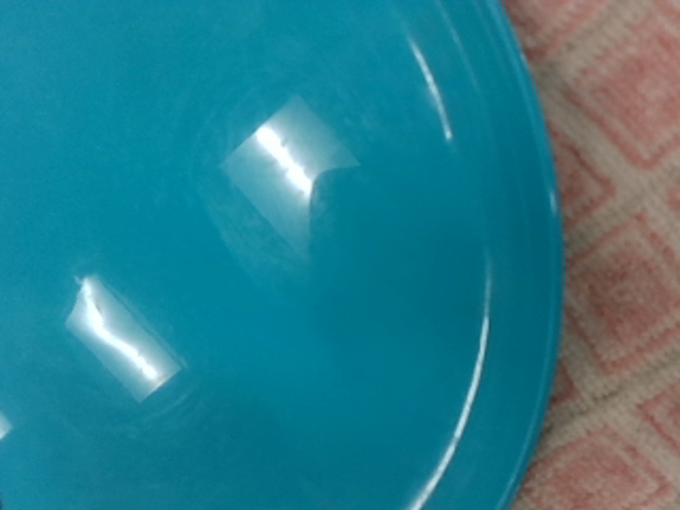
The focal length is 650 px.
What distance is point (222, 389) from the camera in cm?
12.1

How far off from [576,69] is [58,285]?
10.3 cm

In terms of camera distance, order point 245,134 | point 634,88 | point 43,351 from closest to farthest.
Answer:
1. point 634,88
2. point 245,134
3. point 43,351

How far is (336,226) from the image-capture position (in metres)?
0.11

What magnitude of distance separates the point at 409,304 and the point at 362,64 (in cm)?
3.8

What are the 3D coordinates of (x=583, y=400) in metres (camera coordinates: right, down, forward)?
(0.035, 0.022, 0.099)

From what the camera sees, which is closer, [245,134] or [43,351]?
[245,134]

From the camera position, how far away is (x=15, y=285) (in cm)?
13.4

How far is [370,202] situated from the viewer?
4.09 inches

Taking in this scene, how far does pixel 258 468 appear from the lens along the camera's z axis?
4.77 inches

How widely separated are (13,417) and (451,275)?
10.3 cm

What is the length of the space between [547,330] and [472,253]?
0.051 ft

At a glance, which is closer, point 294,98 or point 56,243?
point 294,98

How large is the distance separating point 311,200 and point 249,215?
1.2 centimetres

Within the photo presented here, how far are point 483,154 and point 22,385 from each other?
10.9 centimetres

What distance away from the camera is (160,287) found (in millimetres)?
122

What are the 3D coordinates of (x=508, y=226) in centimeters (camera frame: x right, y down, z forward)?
(2.3, -0.4, 9.3)

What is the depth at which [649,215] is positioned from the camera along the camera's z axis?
93 mm

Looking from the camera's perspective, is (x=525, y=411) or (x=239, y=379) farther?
(x=239, y=379)

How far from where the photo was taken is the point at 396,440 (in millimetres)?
109

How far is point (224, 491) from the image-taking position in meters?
0.12

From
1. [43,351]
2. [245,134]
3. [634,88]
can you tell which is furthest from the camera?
[43,351]

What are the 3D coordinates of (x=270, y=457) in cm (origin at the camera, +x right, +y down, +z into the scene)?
(-1.5, 3.8, 12.0)
